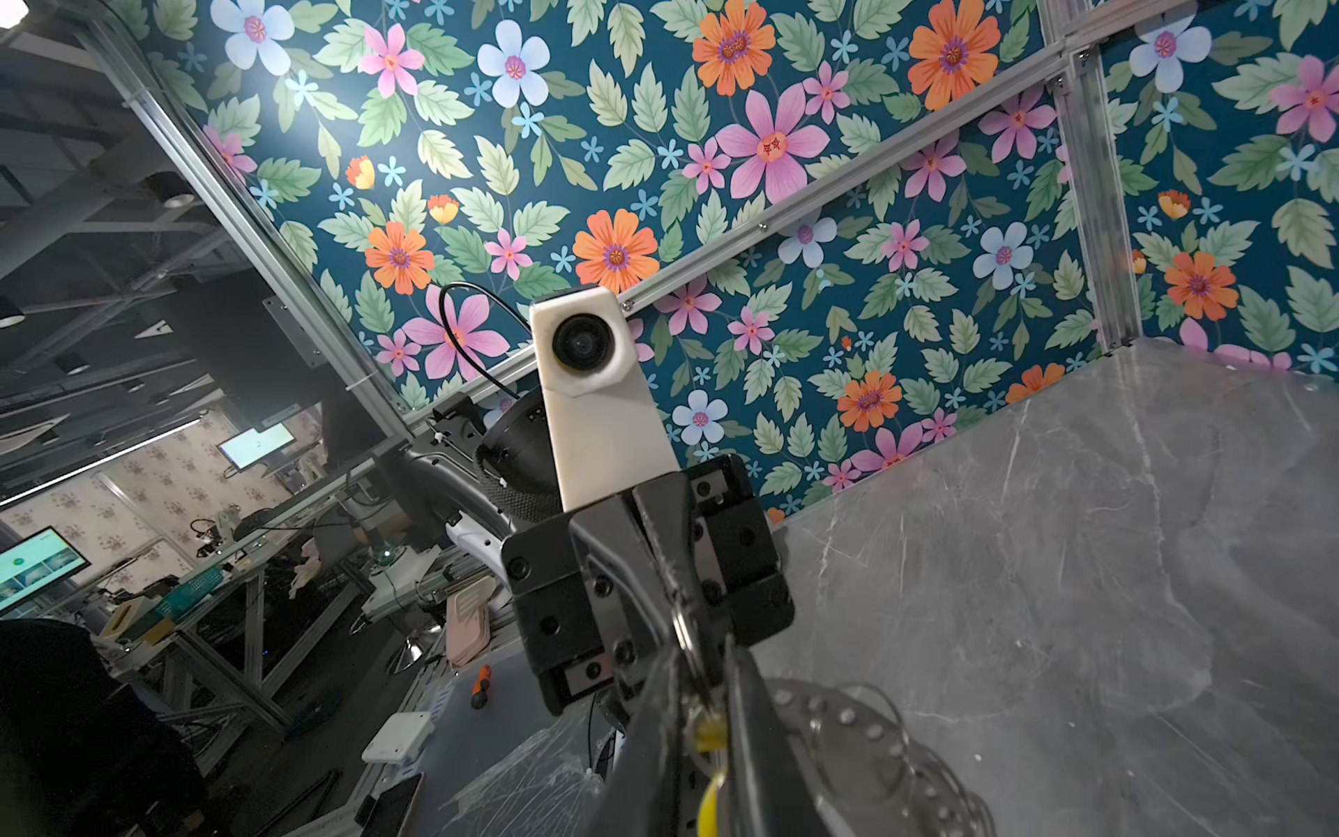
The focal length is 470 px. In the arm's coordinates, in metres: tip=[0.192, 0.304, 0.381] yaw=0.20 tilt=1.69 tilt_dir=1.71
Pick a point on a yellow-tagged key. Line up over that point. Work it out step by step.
Yellow-tagged key: at (709, 730)
Going straight down, the gripper lands: below the picture
Error right in the picture: about 0.006 m
Error up in the picture: about -0.021 m (measured in the arm's xy plane; from this camera angle, the point appears above the landing spot)
Picture right, in the arm's axes = (cos(yaw), sin(yaw)) = (cos(0.20), sin(0.20)) = (0.980, 0.199)
Picture up, in the arm's axes = (-sin(yaw), cos(yaw)) = (-0.199, 0.980)
Move = error right * picture right + error up * picture up = 0.006 * (0.980, 0.199) + (-0.021) * (-0.199, 0.980) = (0.010, -0.019) m
New position = tip + move = (0.192, 0.304) + (0.010, -0.019) = (0.202, 0.285) m
Distance to move = sqrt(0.010^2 + (-0.019)^2) = 0.021 m
Lined up to begin with (within 0.02 m)? 0.021 >= 0.02, so no
